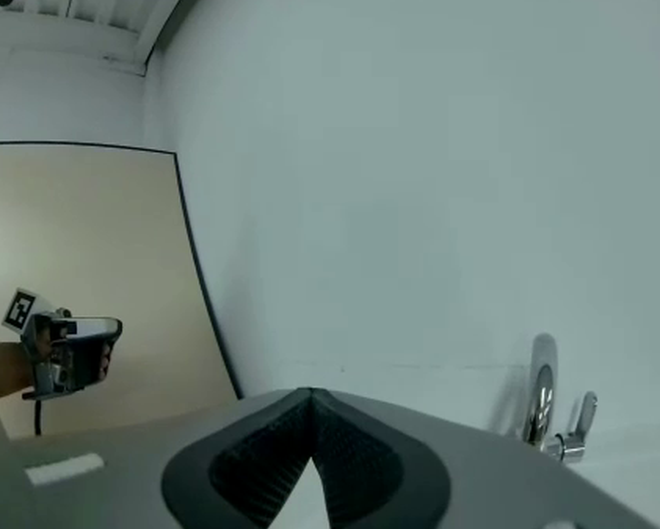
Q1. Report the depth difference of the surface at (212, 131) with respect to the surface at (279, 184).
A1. The surface at (212, 131) sits 0.164 meters further back.

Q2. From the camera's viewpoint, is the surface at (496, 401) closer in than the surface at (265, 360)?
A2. yep

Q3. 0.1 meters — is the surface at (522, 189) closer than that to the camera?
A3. nope

